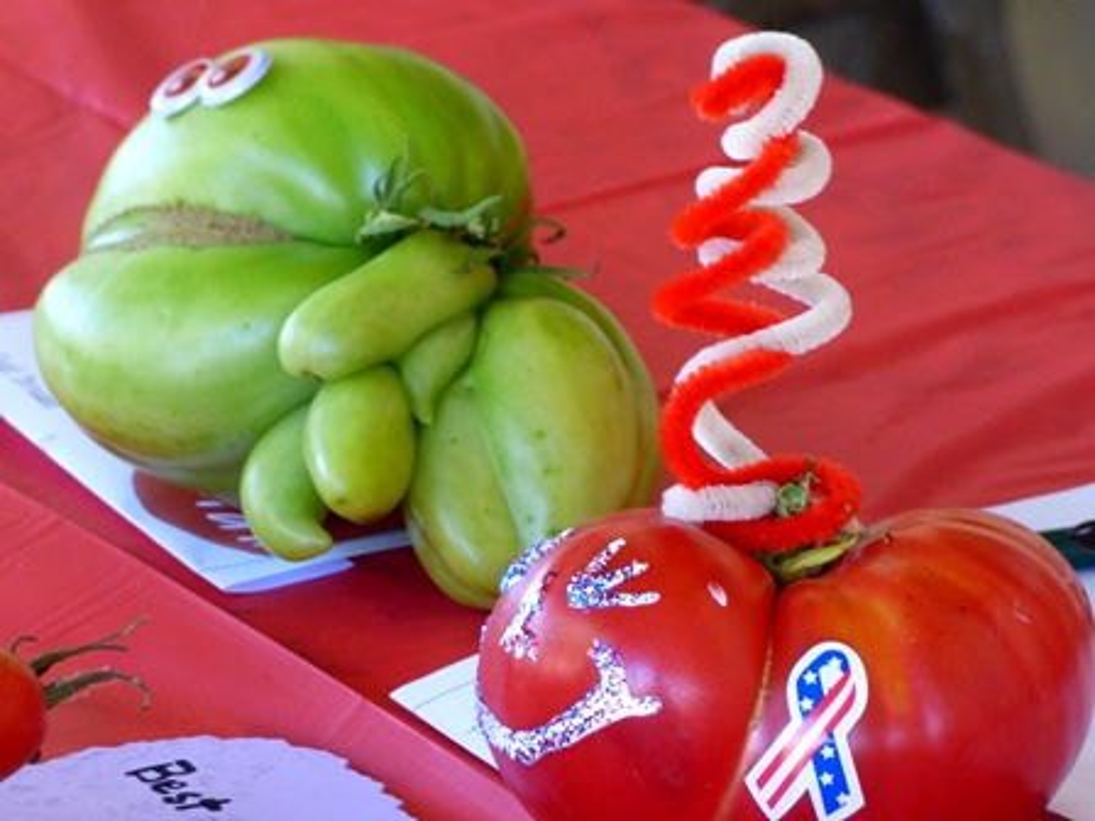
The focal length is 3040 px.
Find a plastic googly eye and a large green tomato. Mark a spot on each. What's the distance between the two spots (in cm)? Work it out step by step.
Plastic googly eye: pixel (233, 76), depth: about 64.4 cm
Large green tomato: pixel (338, 309), depth: about 60.1 cm
Gap across the image: about 5.7 cm
Depth gap = 64.4 - 60.1 = 4.3 cm
Straight-line distance = sqrt(gap across the image^2 + depth gap^2) = sqrt(5.7^2 + 4.3^2) = 7.1 cm
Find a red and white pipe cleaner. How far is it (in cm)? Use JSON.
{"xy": [751, 331], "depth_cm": 52.7}
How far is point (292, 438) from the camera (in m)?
0.61
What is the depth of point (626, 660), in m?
0.50
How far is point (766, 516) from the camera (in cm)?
51.9
